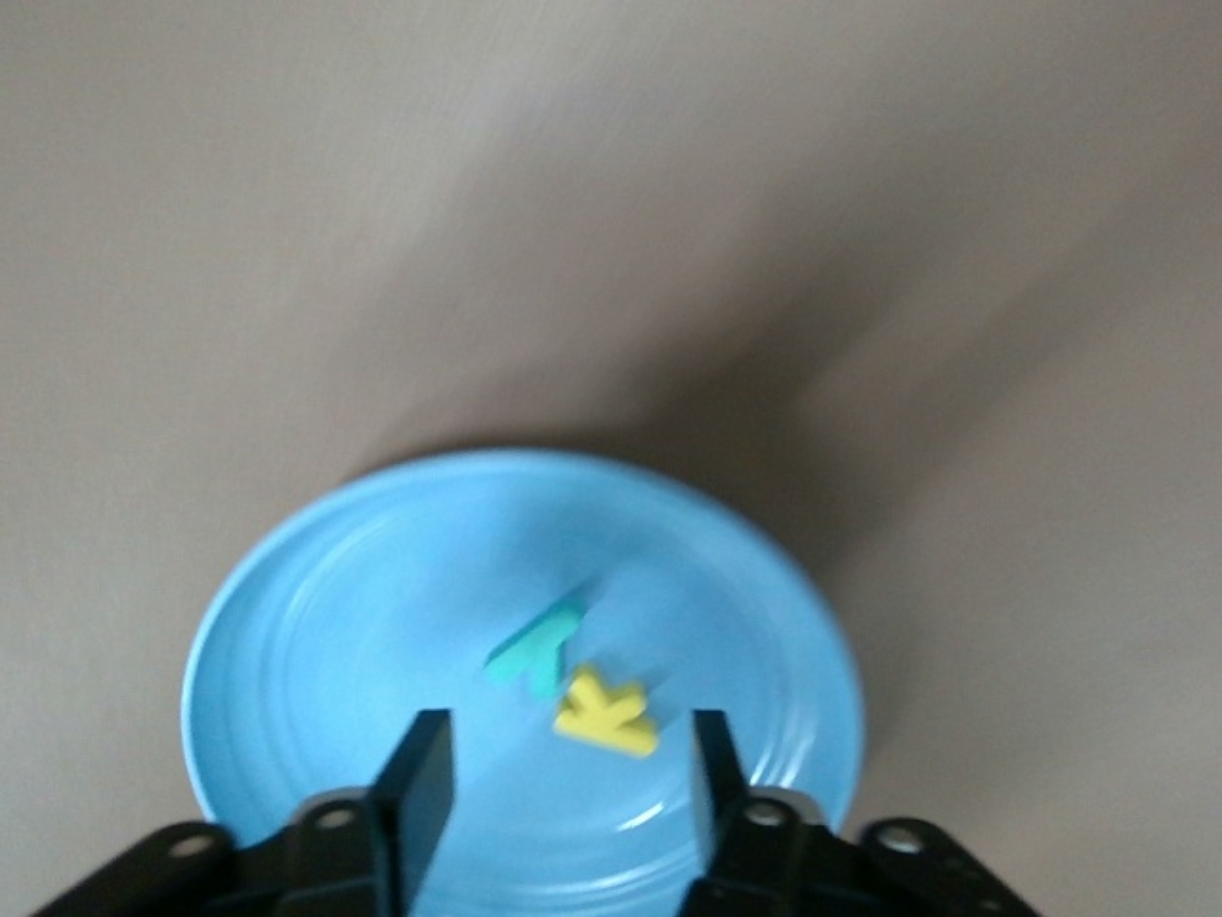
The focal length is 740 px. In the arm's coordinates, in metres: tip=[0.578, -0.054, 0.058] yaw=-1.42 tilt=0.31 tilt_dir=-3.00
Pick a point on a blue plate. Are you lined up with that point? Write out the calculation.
Blue plate: at (306, 631)
Spot straight below the gripper: (580, 608)
Error right in the image: about -0.081 m
Error up in the image: about -0.006 m
Image right, in the arm's axes = (cos(yaw), sin(yaw)) = (cos(-1.42), sin(-1.42)) = (0.150, -0.989)
Image up, in the arm's axes = (-sin(yaw), cos(yaw)) = (0.989, 0.150)
Move = error right * image right + error up * image up = -0.081 * (0.150, -0.989) + (-0.006) * (0.989, 0.150) = (-0.018, 0.079) m
Target = tip + move = (0.578, -0.054) + (-0.018, 0.079) = (0.560, 0.025) m
Length of the move = sqrt((-0.018)^2 + 0.079^2) = 0.081 m
Lined up (within 0.02 m)? 0.081 >= 0.02, so no
